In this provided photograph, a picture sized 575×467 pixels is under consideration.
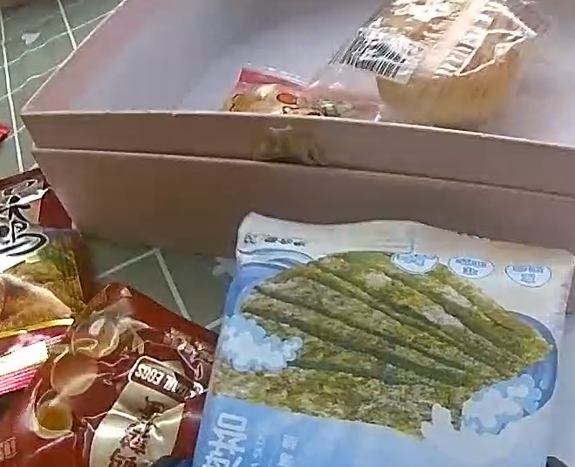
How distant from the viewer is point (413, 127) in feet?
0.550

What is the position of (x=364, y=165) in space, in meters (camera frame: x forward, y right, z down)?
(0.182, 0.021, -0.019)

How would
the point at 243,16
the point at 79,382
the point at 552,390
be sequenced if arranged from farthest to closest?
the point at 243,16 > the point at 79,382 > the point at 552,390

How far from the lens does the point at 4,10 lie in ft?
1.605

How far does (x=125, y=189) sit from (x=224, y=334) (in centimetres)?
10.4

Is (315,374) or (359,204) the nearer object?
(315,374)

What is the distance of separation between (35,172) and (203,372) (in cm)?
14.5

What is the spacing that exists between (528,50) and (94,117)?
0.163 m

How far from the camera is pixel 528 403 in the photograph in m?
0.121

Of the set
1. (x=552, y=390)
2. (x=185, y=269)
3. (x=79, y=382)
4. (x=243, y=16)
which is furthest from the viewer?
(x=243, y=16)

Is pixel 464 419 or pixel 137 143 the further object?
pixel 137 143

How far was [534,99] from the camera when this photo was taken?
266 mm

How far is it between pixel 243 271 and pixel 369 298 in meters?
0.031

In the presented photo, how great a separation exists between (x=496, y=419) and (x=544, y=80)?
201 millimetres

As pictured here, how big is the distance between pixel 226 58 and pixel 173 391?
20.2cm

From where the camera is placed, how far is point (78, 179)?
0.236 m

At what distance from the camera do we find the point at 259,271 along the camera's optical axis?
0.150 m

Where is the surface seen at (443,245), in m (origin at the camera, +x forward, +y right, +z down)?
(0.145, 0.035, 0.002)

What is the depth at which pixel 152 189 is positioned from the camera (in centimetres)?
22.5

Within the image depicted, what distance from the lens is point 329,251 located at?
14.8 cm

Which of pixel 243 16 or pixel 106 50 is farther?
pixel 243 16

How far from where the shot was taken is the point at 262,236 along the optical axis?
15.3 cm

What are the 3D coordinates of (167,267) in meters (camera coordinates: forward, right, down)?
(0.245, -0.046, 0.012)
